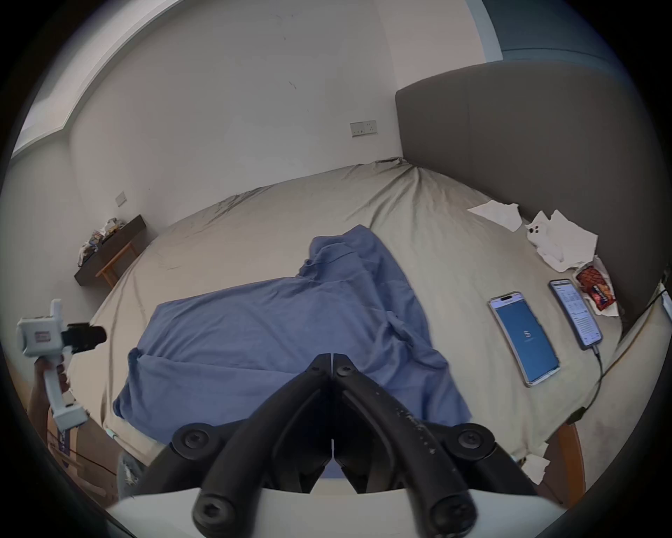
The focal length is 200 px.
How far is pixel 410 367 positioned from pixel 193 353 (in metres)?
0.38

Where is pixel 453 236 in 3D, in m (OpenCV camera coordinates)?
(0.280, -0.079, 0.420)

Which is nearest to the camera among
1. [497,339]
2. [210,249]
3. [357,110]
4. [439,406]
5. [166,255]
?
[439,406]

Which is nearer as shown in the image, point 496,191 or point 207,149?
point 496,191

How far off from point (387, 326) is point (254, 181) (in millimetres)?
1374

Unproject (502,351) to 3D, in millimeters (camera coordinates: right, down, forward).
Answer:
(234, 115, 198)

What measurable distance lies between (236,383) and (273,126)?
1.39m

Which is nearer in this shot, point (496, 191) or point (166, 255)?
point (496, 191)

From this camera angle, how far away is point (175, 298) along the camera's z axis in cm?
44.5

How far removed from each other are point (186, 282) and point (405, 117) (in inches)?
54.06

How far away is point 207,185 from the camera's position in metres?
1.20

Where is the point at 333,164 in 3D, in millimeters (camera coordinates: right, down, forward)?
(-21, -720, 1248)

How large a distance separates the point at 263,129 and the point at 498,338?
1497 mm

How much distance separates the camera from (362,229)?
48.2cm

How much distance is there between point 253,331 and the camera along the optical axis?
32.0cm

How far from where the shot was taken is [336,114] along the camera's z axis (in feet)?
3.41

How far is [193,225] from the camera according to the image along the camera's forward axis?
3.300 ft

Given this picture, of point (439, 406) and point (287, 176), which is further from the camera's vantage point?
point (287, 176)

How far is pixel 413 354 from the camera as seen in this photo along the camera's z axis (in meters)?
0.23

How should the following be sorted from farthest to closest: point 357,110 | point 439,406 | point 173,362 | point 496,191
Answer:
point 357,110
point 496,191
point 173,362
point 439,406

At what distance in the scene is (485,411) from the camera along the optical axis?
0.15 meters

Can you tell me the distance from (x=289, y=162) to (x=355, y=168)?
1.486 feet

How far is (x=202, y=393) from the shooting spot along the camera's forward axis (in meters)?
0.23
